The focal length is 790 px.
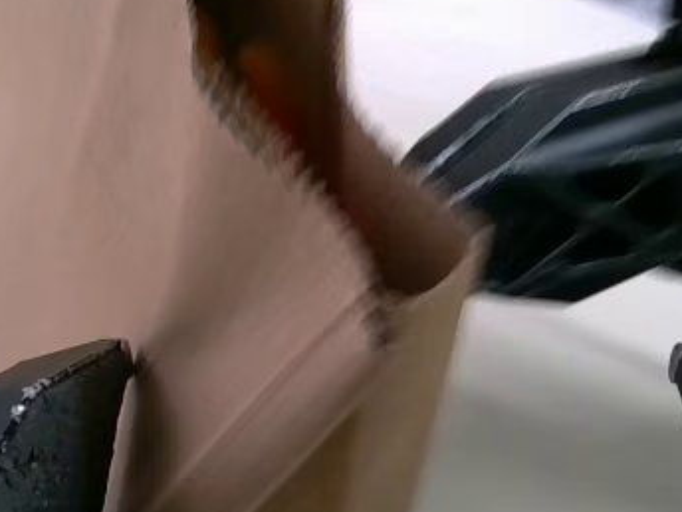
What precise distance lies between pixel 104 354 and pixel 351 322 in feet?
0.09

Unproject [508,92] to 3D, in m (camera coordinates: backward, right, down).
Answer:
(-0.108, 0.022, -0.022)

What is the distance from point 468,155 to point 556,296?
0.03 metres

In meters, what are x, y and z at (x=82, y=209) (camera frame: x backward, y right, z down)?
(-0.104, -0.034, -0.006)

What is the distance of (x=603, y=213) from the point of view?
0.330 feet

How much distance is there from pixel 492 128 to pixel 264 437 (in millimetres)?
50

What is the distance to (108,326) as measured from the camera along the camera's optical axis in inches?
3.93

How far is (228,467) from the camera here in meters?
0.08

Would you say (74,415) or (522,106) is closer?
(74,415)

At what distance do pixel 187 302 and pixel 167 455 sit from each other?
1.7cm

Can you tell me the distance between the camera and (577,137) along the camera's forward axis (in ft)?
0.33

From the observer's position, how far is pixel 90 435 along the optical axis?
3.00 inches

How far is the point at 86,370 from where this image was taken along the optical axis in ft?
0.25

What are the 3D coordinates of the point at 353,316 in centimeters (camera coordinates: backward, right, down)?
(-6.8, 0.1, 0.5)

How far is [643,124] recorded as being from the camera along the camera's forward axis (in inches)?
4.11

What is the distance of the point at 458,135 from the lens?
0.334 feet

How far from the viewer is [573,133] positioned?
99 mm

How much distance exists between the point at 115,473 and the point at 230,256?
0.03 meters

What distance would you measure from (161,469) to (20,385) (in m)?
0.02
